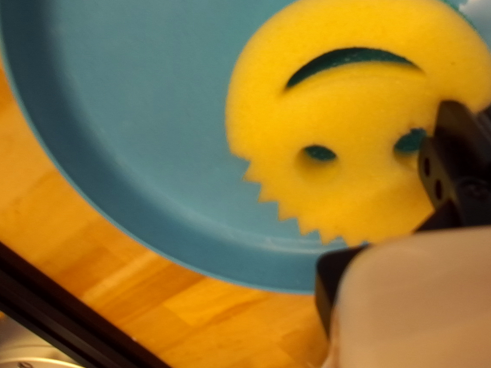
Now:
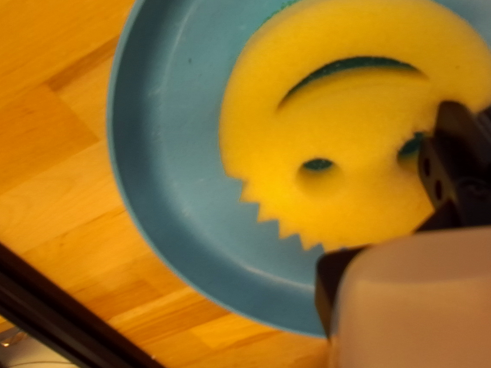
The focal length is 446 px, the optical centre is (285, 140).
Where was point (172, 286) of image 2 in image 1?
[133, 252]
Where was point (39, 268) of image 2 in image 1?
[3, 241]
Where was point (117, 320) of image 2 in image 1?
[89, 296]
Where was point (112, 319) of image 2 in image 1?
[84, 295]
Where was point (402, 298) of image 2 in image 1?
on the gripper
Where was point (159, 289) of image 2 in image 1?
[121, 257]
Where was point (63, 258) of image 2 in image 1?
[22, 227]
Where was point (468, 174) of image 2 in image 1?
on the gripper
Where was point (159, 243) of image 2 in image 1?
[88, 189]
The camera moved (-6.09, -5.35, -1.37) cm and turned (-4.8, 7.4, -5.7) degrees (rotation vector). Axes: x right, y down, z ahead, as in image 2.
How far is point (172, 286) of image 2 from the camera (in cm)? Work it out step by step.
In image 1: (133, 252)
Lens distortion: small
Without the rotation = (133, 252) rotated by (4.8, -7.4, 5.7) degrees = (59, 199)
Disparity in x = 59 − 172 = -113 px
Pixels from centre = 59 − 285 = -226 px
Depth = (focal length × move right − pixels from centre × move ahead) / disparity = (446 × (-6.09) − (-226) × (-1.37)) / (-113) = (-2716.14 − 309.62) / (-113) = -3025.76 / (-113) = 26.8 cm
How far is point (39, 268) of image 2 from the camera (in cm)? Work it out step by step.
In image 1: (3, 241)
Lens distortion: small
Without the rotation = (3, 241) rotated by (4.8, -7.4, 5.7) degrees = (-88, 177)
Disparity in x = -88 − 39 = -127 px
Pixels from centre = -88 − 285 = -373 px
Depth = (focal length × move right − pixels from centre × move ahead) / disparity = (446 × (-6.09) − (-373) × (-1.37)) / (-127) = (-2716.14 − 511.01) / (-127) = -3227.15 / (-127) = 25.4 cm
